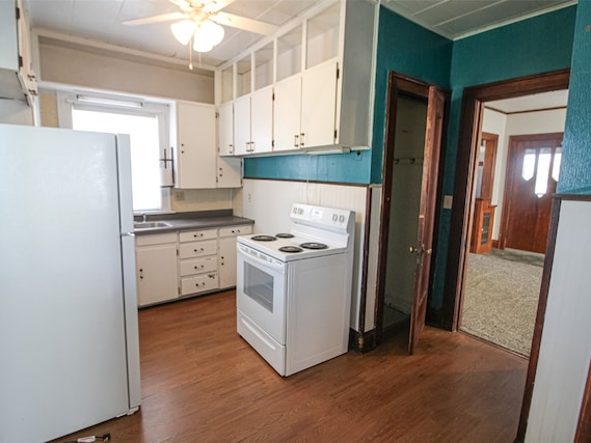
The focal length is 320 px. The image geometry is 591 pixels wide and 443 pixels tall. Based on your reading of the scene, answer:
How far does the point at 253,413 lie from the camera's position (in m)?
1.99

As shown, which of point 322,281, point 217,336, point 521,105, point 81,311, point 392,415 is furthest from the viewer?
point 521,105

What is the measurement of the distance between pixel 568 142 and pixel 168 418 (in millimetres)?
2568

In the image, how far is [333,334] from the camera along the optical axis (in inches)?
101

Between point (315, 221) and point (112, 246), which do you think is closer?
point (112, 246)

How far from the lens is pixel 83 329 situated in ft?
5.59

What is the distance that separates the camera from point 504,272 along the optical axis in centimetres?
498

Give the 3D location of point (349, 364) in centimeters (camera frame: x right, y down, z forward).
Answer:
(42, 113, 254)

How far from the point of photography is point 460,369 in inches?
100.0

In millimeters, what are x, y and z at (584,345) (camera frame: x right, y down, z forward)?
(1283, 556, 1486)

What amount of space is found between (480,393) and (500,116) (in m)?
5.53

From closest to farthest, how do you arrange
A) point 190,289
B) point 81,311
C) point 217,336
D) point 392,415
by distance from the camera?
1. point 81,311
2. point 392,415
3. point 217,336
4. point 190,289

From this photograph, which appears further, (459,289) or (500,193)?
(500,193)

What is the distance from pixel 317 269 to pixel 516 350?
1.93 meters

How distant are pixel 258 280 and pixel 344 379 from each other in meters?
0.97

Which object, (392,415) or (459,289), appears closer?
(392,415)

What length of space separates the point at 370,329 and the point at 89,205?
2272 mm

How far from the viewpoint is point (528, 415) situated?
5.66 ft

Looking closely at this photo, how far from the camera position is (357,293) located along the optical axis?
2.68 metres

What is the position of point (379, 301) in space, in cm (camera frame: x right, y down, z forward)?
(71, 68, 277)

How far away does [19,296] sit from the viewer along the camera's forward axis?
5.02 feet

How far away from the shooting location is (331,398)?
7.03 ft

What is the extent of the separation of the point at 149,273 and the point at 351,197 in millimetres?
2257
